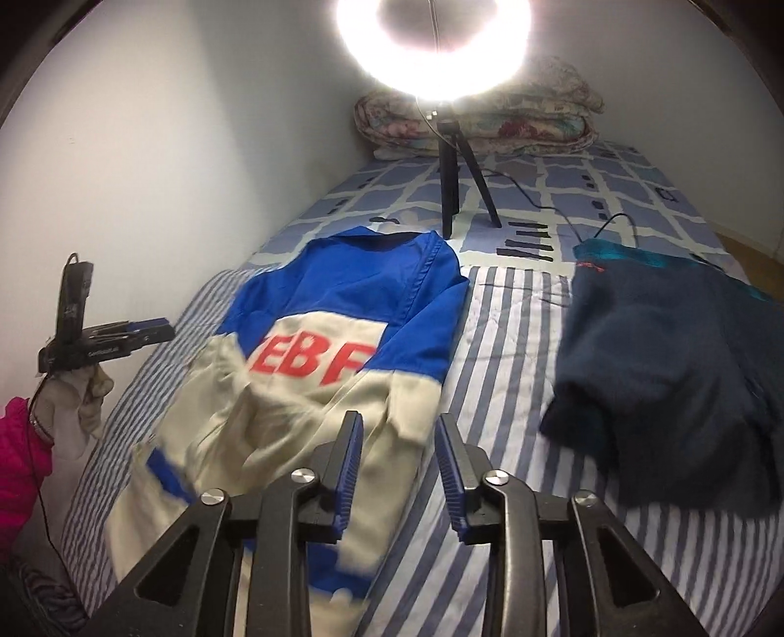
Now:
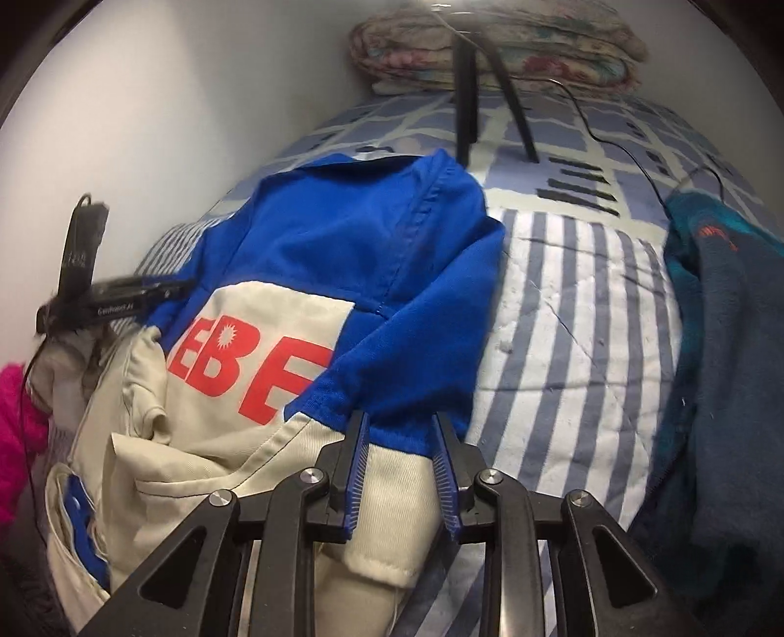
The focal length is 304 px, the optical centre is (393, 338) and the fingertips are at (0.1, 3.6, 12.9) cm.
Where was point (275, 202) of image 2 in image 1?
[319, 259]
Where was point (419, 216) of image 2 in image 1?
[421, 275]
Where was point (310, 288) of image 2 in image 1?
[360, 315]
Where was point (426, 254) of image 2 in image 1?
[426, 295]
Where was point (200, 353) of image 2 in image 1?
[286, 353]
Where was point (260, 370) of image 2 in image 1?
[333, 360]
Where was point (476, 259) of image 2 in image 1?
[451, 296]
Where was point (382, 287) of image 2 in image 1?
[403, 314]
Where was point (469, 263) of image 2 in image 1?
[446, 298]
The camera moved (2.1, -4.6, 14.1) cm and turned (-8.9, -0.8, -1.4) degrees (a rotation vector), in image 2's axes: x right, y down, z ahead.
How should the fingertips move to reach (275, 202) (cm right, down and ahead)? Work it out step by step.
Same point in image 1: (319, 259)
Lens distortion: too large to triangulate
Estimated depth ≈ 27.2 cm
Right of the camera ≈ -12.1 cm
Down from the camera ≈ -14.0 cm
Offset = (right, down, depth) − fingertips = (-12.1, -14.0, 27.2) − (0.1, 3.6, 12.9) = (-12.2, -17.6, 14.3) cm
Is that point where the fingertips would close? no
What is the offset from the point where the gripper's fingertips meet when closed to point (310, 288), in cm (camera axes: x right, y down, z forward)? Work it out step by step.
Same point in image 1: (360, 315)
Lens distortion: small
Corrected for the turn = (360, 315) rotated by (8.9, 0.8, 1.4) degrees = (365, 266)
Disparity in x = 365 − 310 = 55 px
Pixels from centre = 365 − 393 = -28 px
Depth = (focal length × move right − pixels from centre × move ahead) / disparity = (304 × 2.1 − (-28) × 14.1) / 55 = (638.4 − (-394.8)) / 55 = 1033.2 / 55 = 18.8 cm
Right of the camera ≈ -5.3 cm
Down from the camera ≈ -3.2 cm
Offset = (right, down, depth) − fingertips = (-5.3, -3.2, 18.8) − (0.1, 3.6, 12.9) = (-5.4, -6.8, 5.9) cm
Is that point where the fingertips would close? no
